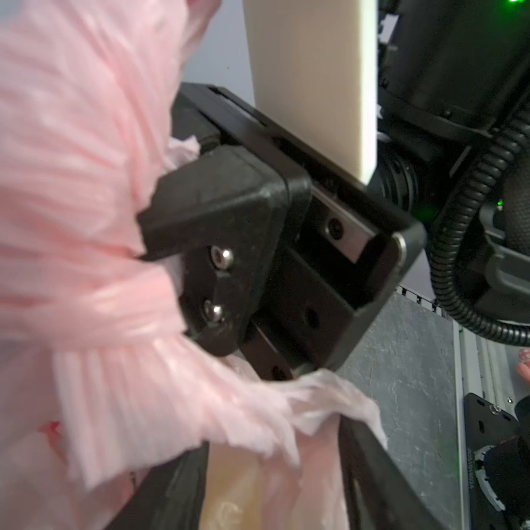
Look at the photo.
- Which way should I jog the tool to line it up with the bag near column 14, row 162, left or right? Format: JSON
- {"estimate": "left"}
